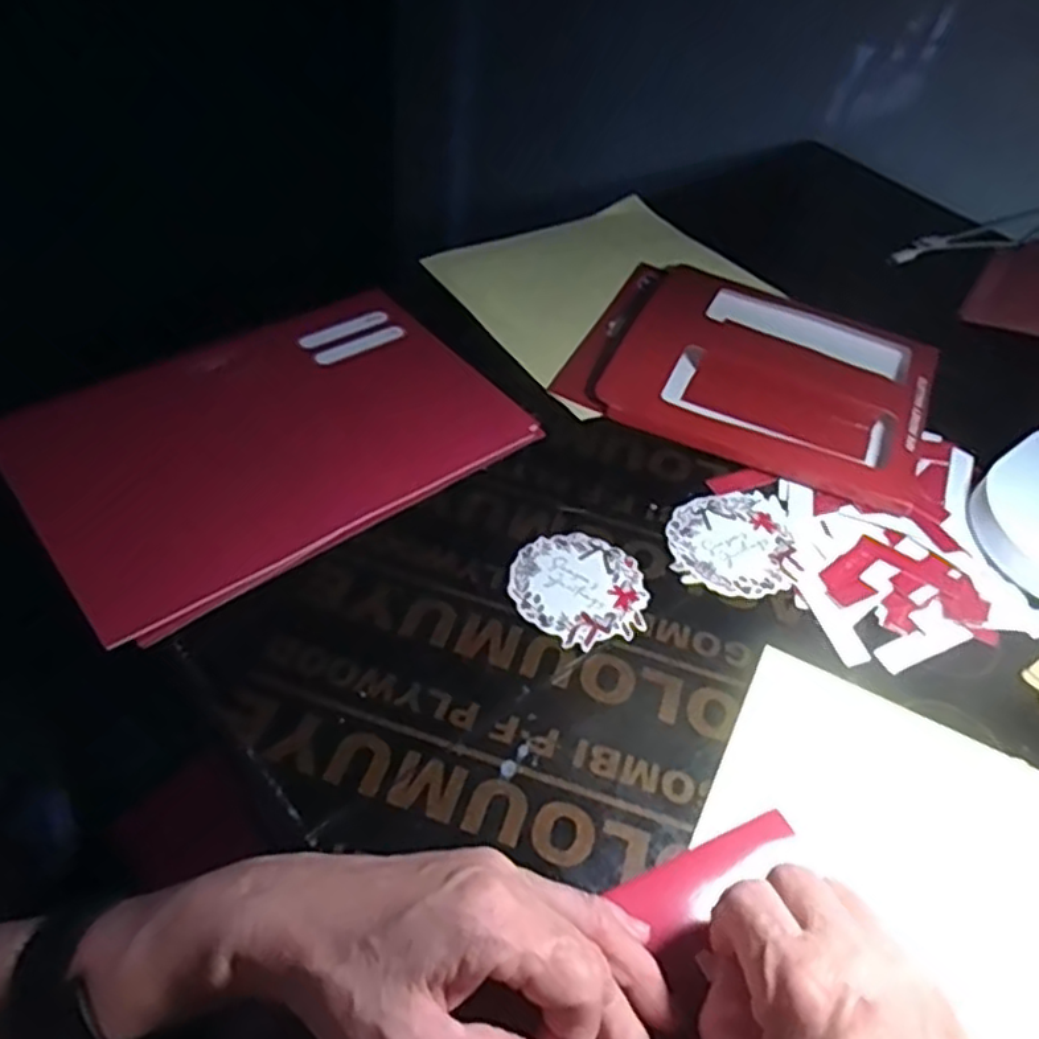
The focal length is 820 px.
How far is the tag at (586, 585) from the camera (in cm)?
44.7
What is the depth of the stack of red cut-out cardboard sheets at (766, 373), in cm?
58.6
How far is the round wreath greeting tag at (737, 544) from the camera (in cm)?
47.9
